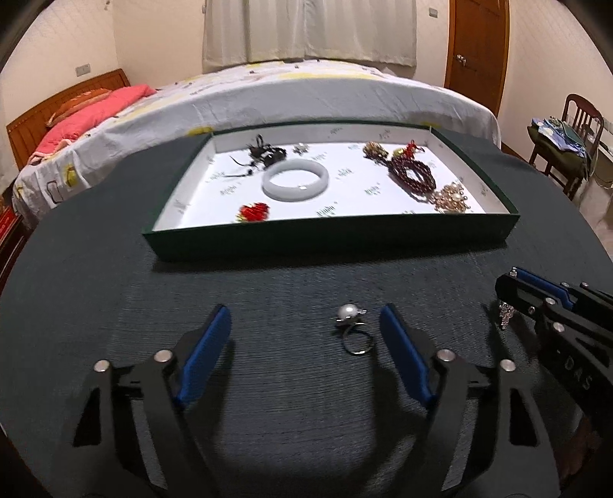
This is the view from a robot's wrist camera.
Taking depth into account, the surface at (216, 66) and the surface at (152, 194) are 178.0 centimeters apart.
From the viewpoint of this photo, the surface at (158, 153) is 40.2 centimeters away.
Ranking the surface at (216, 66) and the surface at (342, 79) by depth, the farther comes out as the surface at (216, 66).
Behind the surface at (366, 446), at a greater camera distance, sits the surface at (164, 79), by 126.5 centimeters.
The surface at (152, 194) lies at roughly 25.0 centimeters from the camera.
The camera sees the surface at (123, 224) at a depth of 21.4 centimeters.
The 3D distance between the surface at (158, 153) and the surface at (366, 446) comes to 55.7 centimeters.
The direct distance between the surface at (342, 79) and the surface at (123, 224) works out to 50.8 centimeters.
